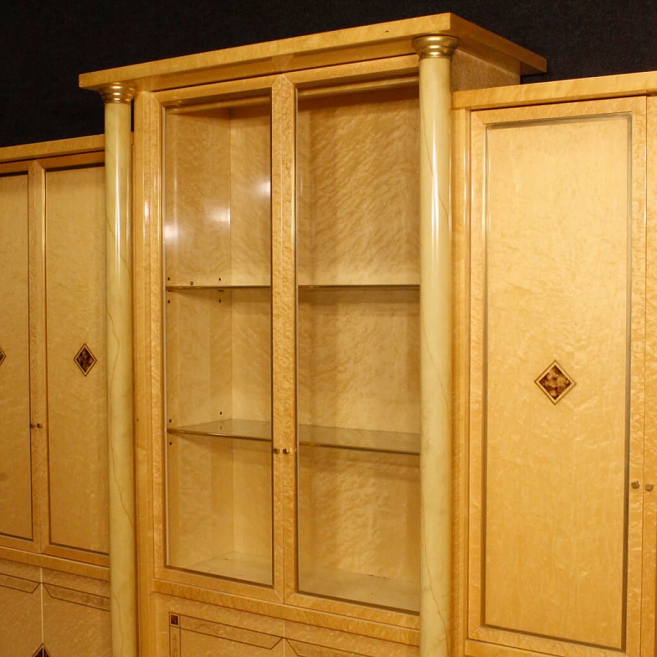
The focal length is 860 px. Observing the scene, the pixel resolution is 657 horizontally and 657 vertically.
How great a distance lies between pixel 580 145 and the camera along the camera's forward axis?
2141mm

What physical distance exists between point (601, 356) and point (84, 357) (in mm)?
1803

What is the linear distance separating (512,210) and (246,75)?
36.2 inches

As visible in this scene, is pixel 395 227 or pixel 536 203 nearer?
pixel 536 203

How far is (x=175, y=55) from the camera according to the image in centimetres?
345

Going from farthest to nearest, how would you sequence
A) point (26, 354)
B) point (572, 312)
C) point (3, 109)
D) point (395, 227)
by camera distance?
point (3, 109) → point (26, 354) → point (395, 227) → point (572, 312)

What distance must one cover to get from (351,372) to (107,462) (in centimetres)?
92

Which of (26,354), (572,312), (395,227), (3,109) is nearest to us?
(572,312)

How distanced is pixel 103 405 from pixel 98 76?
1112 mm

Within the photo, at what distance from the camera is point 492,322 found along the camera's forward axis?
2.25m

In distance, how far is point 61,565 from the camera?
3115 millimetres

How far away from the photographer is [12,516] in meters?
3.27

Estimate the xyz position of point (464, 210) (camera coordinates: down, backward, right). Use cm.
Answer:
(-31, -225, 36)

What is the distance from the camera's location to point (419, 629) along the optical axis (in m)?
2.31

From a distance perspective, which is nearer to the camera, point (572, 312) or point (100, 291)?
point (572, 312)

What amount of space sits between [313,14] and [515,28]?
2.52 ft

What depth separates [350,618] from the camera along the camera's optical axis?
2424 mm

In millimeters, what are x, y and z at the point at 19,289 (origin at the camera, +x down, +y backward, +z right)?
(-147, -3223, -1160)

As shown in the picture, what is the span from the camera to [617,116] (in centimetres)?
210

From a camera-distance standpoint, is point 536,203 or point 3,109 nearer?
point 536,203

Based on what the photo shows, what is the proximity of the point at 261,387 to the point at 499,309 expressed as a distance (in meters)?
1.03

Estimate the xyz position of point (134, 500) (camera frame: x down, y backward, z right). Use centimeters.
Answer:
(56, -280, -63)

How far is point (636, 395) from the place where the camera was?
2.10 m
